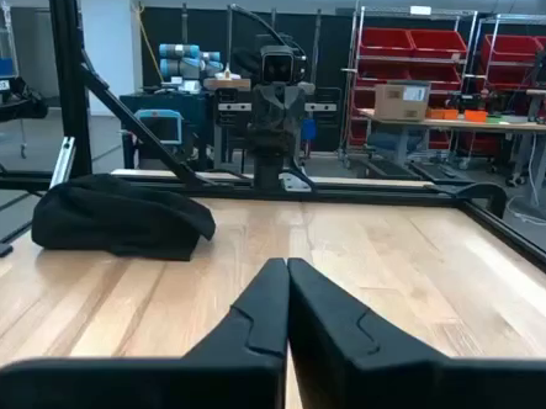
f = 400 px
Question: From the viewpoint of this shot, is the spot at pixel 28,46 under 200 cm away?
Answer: no

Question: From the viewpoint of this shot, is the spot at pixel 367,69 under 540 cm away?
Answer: yes

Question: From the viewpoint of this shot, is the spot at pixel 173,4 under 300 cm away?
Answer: no

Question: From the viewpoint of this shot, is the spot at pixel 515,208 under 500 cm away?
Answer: yes

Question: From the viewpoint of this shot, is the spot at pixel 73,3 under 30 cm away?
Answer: no

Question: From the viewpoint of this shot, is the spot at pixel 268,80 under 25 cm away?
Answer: no

